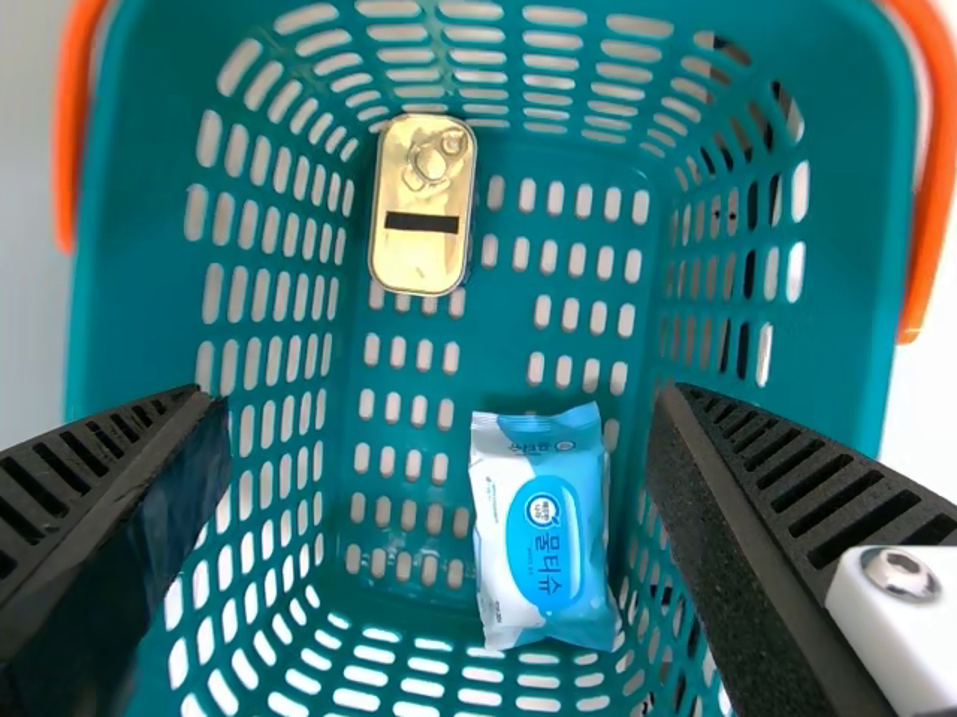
The direct distance between the gold tin seen at (422, 209) and the white-and-blue packet seen at (542, 531) works out to 196mm.
Along its longest axis, the gold tin measures 102mm.
The range from the camera to the white-and-blue packet is 334mm.
A grasp on the gold tin requires a jaw opening of about 58mm.
Judging by eye, the gold tin is 332mm from the camera.
